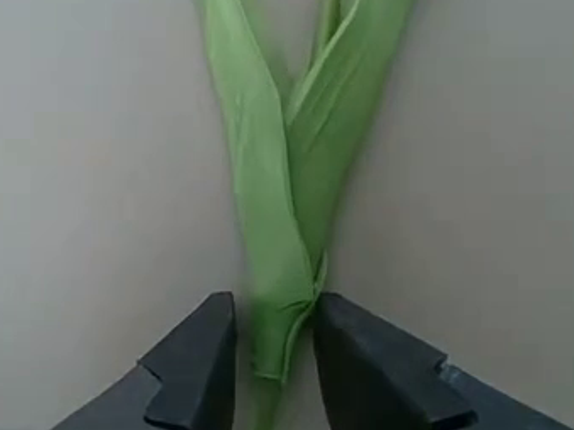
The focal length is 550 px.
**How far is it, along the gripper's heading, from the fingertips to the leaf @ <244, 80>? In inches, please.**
0.3 in

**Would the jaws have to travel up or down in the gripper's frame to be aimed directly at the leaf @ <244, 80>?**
up

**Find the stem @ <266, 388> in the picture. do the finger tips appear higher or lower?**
higher

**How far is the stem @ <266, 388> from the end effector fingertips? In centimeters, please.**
1.3 cm

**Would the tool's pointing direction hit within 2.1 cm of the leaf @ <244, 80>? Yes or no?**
no

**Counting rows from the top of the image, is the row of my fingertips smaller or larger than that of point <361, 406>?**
smaller

